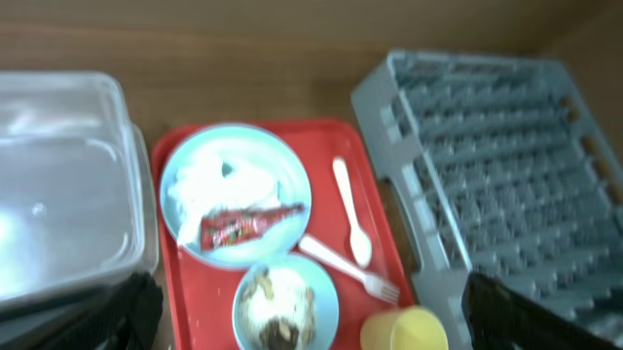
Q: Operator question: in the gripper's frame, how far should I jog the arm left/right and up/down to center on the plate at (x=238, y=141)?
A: left by 9.8 centimeters / down by 7.2 centimeters
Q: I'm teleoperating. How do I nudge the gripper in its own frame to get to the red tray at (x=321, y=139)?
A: right by 1.4 centimeters / down by 9.2 centimeters / forward by 39.3 centimeters
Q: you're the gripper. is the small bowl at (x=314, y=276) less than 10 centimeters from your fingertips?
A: no
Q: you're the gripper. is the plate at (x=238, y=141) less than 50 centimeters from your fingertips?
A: yes
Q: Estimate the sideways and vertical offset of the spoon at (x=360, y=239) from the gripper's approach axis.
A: right by 6.7 centimeters / down by 20.2 centimeters
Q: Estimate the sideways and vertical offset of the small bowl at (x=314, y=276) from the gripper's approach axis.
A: right by 0.3 centimeters / down by 20.9 centimeters
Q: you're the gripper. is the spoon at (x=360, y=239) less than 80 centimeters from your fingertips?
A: yes
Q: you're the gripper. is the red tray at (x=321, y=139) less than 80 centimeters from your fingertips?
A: yes
